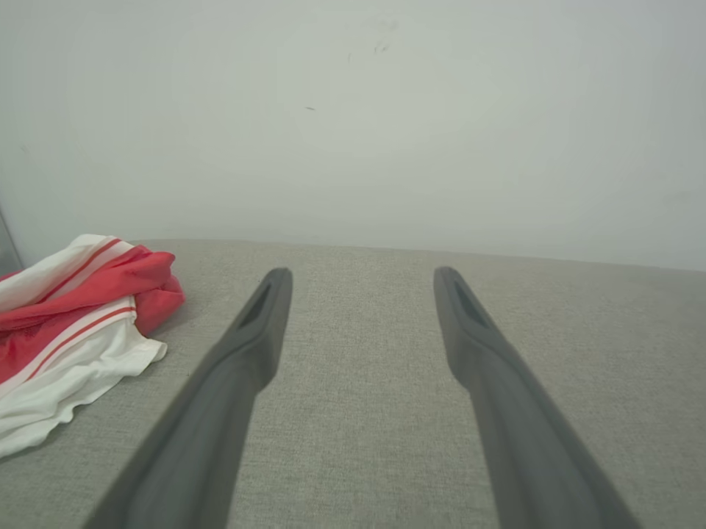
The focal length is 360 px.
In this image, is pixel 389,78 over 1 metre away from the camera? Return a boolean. False
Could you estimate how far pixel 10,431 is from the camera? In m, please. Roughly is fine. 0.23 metres.
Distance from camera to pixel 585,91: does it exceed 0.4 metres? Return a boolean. True
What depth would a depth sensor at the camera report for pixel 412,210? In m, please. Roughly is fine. 0.63 metres.
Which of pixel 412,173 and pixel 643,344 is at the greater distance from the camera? Pixel 412,173.
